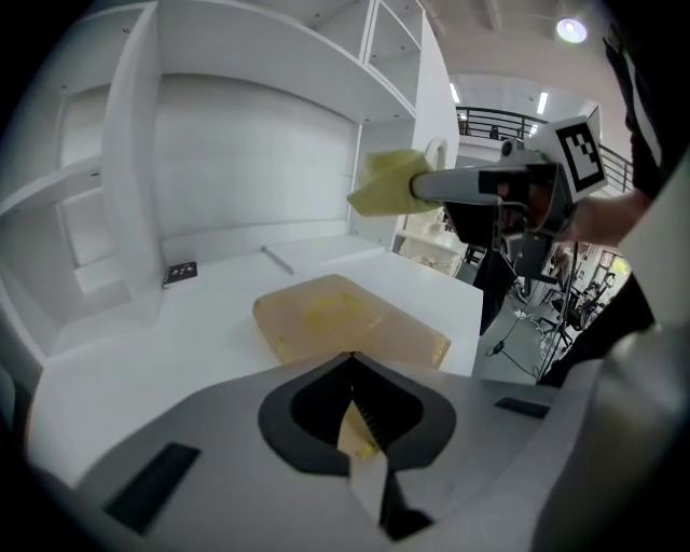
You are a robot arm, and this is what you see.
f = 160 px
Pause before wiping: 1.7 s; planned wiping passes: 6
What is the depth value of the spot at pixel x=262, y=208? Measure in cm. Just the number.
46.0
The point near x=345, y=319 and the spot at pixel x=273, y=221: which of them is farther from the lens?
spot at pixel x=273, y=221
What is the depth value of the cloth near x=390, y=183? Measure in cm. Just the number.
14.4
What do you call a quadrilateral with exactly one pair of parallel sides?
A trapezoid (or trapezium)
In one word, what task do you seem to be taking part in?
Cleaning
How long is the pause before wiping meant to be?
The pause before wiping is 1.7 s.
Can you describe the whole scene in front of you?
You are facing a white desk with built-in white shelves, and a flat tan board with yellowish marks lies on it. On the right, someone in dark clothing is holding another gripper with a yellow-green cloth in its jaws. Behind them is a room with railings, ceiling lights and assorted equipment.
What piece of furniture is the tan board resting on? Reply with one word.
Desk
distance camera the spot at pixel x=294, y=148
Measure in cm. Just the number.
44.3
